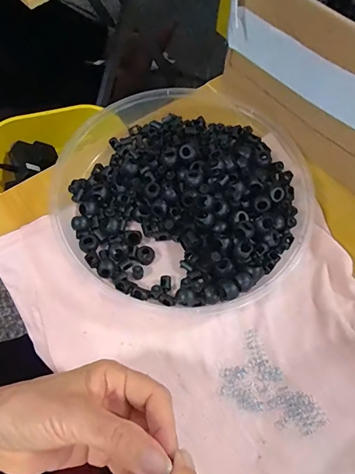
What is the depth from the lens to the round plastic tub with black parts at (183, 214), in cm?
36.3
